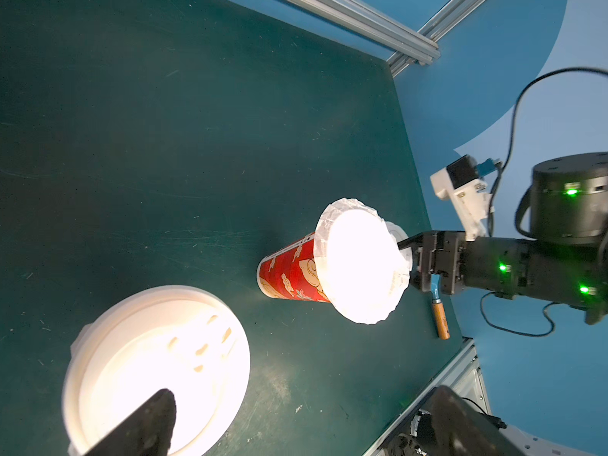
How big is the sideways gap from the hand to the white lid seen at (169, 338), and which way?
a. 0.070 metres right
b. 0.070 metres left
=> b
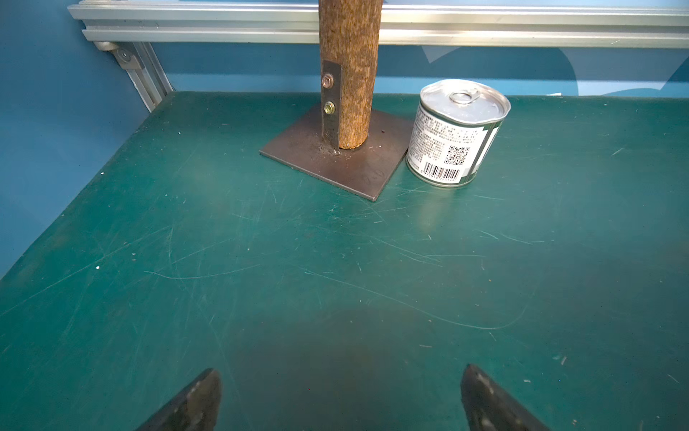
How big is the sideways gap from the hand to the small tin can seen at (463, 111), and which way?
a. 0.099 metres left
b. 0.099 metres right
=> b
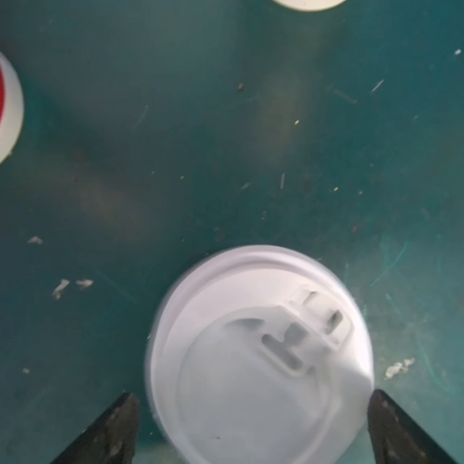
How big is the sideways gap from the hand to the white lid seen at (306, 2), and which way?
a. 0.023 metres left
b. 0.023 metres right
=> b
